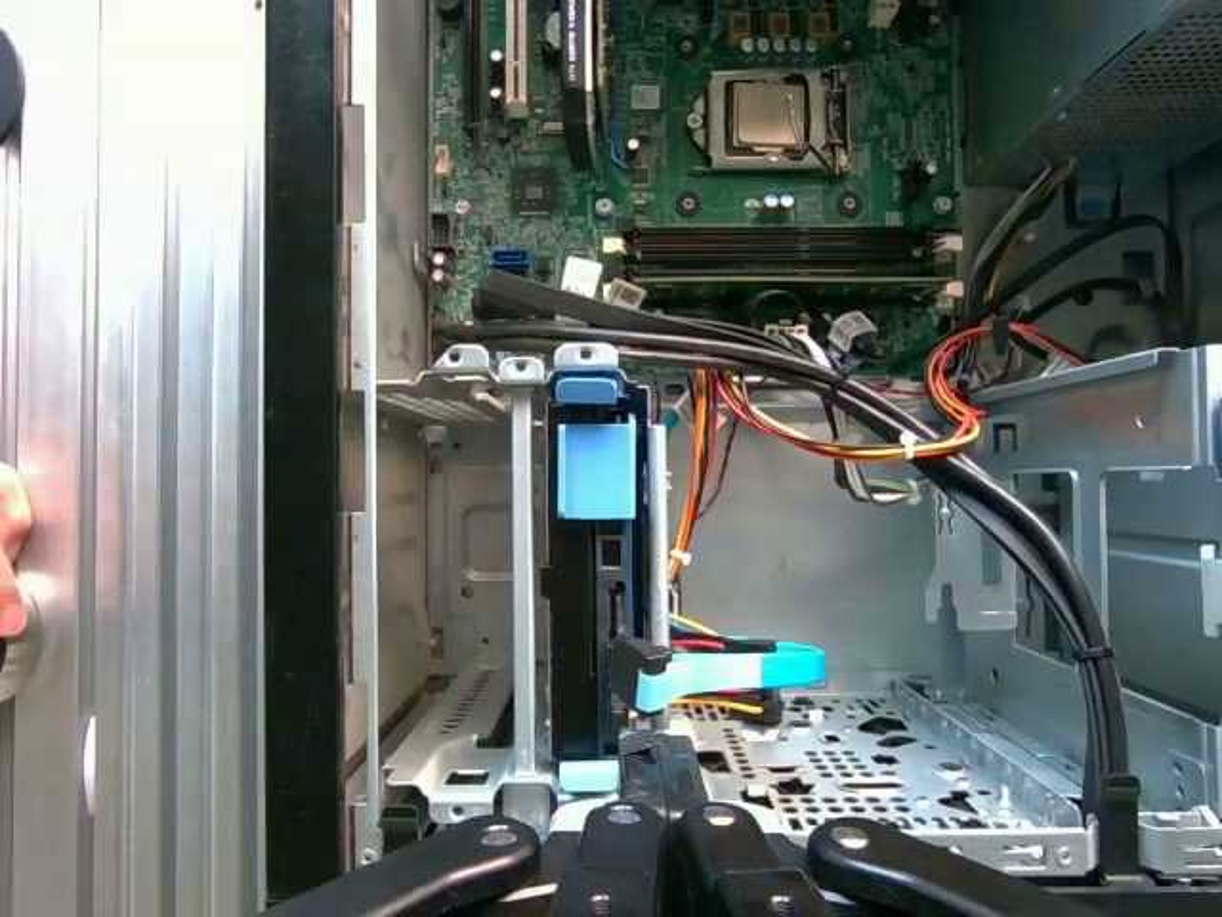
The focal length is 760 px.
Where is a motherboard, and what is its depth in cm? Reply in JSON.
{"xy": [745, 153], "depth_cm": 34.5}
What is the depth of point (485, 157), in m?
0.350
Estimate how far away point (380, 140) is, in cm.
28.3
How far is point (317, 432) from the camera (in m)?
0.190
